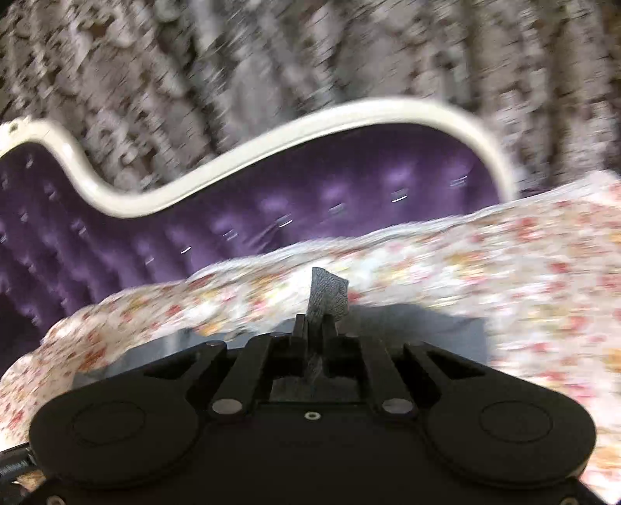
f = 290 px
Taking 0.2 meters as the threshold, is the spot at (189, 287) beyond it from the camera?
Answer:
yes
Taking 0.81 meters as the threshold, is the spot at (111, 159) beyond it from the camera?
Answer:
no
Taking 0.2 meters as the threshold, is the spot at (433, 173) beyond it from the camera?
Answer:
yes
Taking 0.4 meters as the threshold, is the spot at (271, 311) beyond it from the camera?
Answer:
no
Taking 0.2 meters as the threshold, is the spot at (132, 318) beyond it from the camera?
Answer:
yes
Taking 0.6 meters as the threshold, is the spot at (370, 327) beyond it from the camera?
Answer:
no
